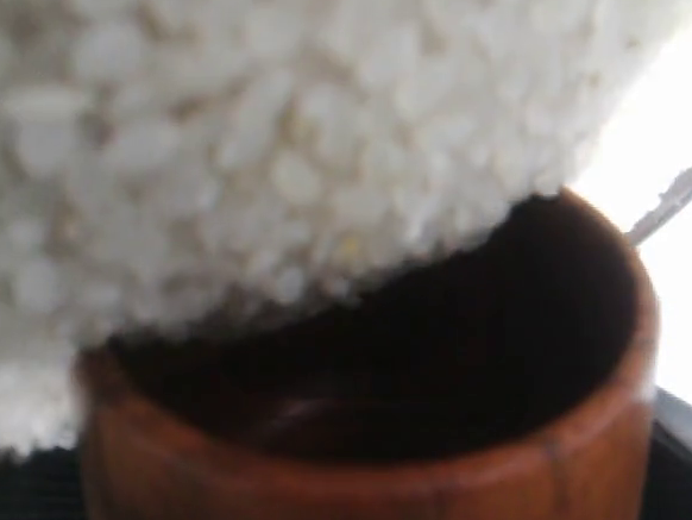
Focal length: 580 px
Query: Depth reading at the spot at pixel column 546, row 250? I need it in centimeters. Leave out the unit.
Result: 9.8
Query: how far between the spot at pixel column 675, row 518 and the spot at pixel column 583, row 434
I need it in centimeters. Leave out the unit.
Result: 3.0
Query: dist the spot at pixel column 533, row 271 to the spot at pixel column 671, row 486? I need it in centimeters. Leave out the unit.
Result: 3.8
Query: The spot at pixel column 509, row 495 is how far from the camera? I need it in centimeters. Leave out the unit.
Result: 5.9
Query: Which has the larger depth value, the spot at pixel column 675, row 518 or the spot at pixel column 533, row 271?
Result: spot at pixel column 533, row 271
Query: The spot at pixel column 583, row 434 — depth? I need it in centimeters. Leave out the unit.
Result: 6.2
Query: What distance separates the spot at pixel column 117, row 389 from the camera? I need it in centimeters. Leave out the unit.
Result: 6.6
